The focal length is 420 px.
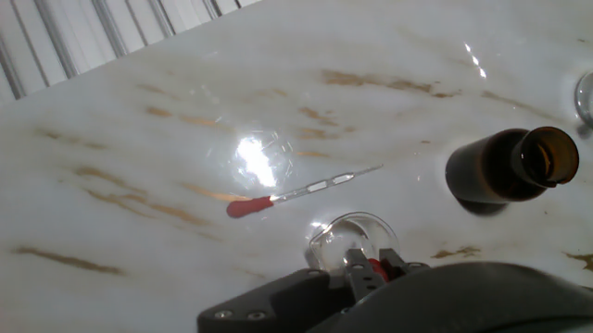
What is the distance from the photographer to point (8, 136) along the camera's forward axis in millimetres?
350

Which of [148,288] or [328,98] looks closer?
[148,288]

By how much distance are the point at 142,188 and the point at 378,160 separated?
20.7 cm

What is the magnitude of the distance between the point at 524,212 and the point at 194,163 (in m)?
0.301

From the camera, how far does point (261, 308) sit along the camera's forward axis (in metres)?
0.110

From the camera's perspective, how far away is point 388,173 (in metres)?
0.378

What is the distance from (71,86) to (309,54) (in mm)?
209

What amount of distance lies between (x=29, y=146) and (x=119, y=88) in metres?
0.088

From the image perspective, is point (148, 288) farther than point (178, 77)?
No

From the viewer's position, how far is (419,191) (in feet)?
1.241

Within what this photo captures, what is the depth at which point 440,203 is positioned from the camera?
0.379 meters

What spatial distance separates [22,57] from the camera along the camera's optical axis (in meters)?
0.360

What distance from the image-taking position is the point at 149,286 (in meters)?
0.344

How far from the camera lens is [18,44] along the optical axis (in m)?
0.361

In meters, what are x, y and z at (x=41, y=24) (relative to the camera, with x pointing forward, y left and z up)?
(0.365, 0.227, 0.125)

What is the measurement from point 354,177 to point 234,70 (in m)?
0.144

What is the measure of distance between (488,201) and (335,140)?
0.137 metres

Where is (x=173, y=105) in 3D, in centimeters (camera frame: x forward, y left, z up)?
(36.7, 11.2, 5.5)

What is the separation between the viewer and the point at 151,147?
1.181ft

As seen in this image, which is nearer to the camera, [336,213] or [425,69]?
[336,213]

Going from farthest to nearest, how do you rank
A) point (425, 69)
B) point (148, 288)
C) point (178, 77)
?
point (425, 69) > point (178, 77) > point (148, 288)

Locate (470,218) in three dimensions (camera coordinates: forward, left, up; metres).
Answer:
(0.379, -0.151, -0.046)

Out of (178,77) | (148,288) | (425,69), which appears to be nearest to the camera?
(148,288)
